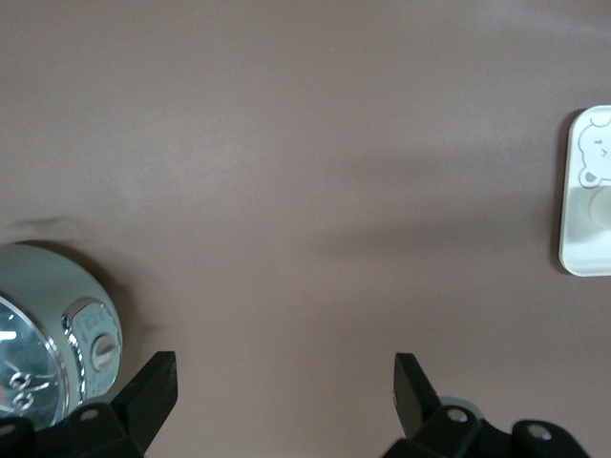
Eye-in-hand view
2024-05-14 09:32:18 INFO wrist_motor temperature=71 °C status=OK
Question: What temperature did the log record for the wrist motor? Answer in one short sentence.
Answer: The log recorded a wrist motor temperature of 71 °C.

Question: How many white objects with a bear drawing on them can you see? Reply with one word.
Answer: One

Question: What's the depth of the point at (x=108, y=371) in this frame, in centimeters? Just the number.
Answer: 43.5

Question: Find the depth of the spot at (x=42, y=335). Use centimeters. Just the number.
Answer: 36.0

Question: What's the range from the camera to the point at (x=290, y=199), in centimeters? Just the number.
Answer: 48.2

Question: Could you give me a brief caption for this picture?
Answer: Robot gripper above a mostly empty tabletop

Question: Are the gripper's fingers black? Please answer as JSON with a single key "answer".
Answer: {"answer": "yes"}

